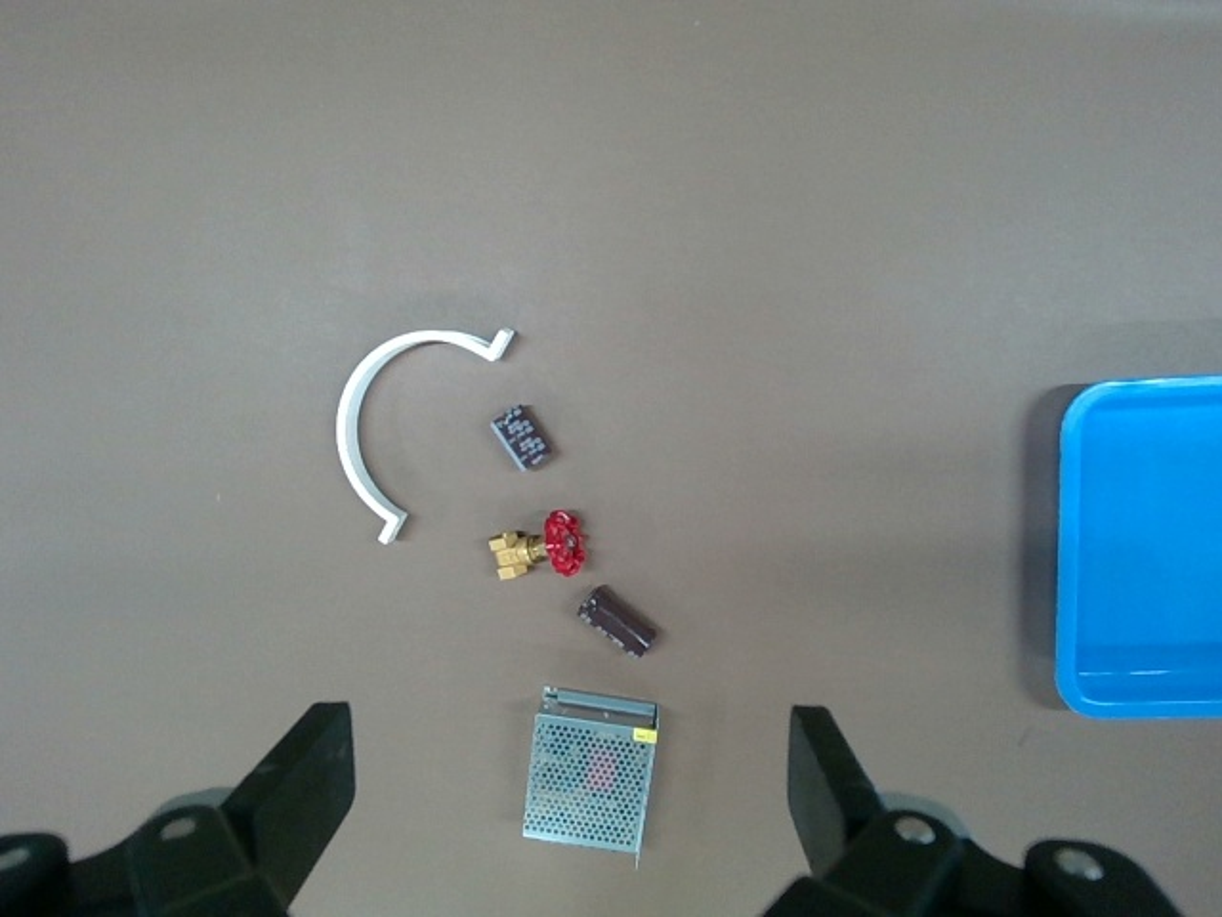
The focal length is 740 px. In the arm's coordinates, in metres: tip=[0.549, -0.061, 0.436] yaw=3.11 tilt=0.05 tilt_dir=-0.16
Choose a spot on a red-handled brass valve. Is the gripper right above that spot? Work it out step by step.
Red-handled brass valve: pixel (562, 543)
Going straight down, the gripper lands at: (634, 498)
Error right in the picture: about -0.054 m
Error up in the picture: about -0.029 m
Picture right, in the arm's axes = (cos(yaw), sin(yaw)) = (cos(3.11), sin(3.11)) = (-1.000, 0.032)
Picture up, in the arm's axes = (-sin(yaw), cos(yaw)) = (-0.032, -1.000)
Move = error right * picture right + error up * picture up = -0.054 * (-1.000, 0.032) + (-0.029) * (-0.032, -1.000) = (0.055, 0.027) m
Target = tip + move = (0.549, -0.061) + (0.055, 0.027) = (0.604, -0.034) m
Length of the move = sqrt(0.055^2 + 0.027^2) = 0.061 m
Lined up (within 0.02 m)? 0.061 >= 0.02, so no
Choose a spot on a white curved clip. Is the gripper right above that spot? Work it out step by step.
White curved clip: pixel (485, 348)
Going straight down, the gripper lands at: (634, 498)
Error right in the picture: about -0.112 m
Error up in the picture: about 0.122 m
Picture right, in the arm's axes = (cos(yaw), sin(yaw)) = (cos(3.11), sin(3.11)) = (-1.000, 0.032)
Picture up, in the arm's axes = (-sin(yaw), cos(yaw)) = (-0.032, -1.000)
Move = error right * picture right + error up * picture up = -0.112 * (-1.000, 0.032) + 0.122 * (-0.032, -1.000) = (0.108, -0.126) m
Target = tip + move = (0.549, -0.061) + (0.108, -0.126) = (0.657, -0.187) m
Length of the move = sqrt(0.108^2 + (-0.126)^2) = 0.166 m
Lined up (within 0.02 m)? 0.166 >= 0.02, so no
